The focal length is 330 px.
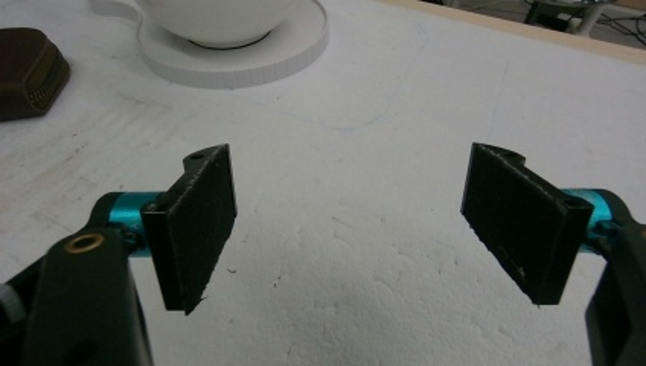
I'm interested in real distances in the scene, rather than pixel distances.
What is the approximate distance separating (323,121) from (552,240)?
16.8 centimetres

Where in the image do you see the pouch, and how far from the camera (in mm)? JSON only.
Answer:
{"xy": [26, 72], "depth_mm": 216}

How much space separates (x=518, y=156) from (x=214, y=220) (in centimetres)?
9.1

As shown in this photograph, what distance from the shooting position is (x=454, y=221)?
175 mm

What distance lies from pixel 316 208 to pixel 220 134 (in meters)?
0.086

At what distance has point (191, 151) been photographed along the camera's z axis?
0.207 metres

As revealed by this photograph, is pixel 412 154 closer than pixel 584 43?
Yes

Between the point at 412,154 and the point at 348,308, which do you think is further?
the point at 412,154

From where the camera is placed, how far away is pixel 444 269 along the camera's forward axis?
0.158 m

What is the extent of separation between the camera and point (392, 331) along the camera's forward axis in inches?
5.49

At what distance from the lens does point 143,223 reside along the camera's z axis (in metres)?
0.073

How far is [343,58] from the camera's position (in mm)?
275

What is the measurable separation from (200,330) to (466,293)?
119mm

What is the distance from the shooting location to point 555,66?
0.888 ft

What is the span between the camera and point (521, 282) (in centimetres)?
8.6

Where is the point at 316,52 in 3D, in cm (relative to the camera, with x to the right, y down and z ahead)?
(-0.5, -10.6, 27.1)

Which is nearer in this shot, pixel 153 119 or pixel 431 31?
pixel 153 119

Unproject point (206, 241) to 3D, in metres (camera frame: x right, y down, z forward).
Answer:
(-0.031, 0.016, 0.089)
